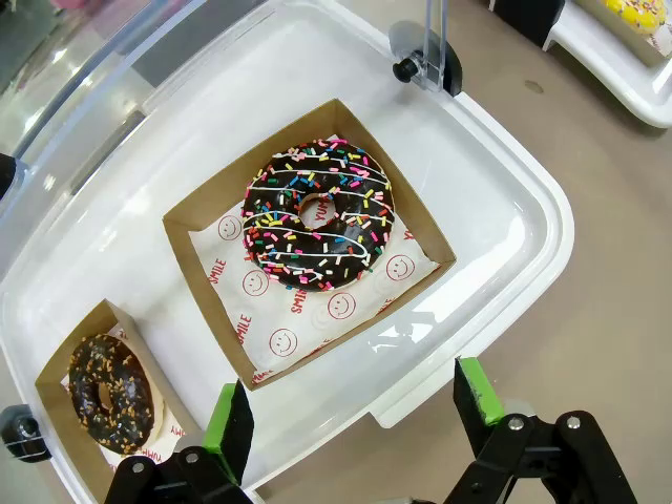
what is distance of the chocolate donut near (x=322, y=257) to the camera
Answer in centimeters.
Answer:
20.9 cm
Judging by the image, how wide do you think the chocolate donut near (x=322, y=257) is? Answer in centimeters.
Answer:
8.9 cm
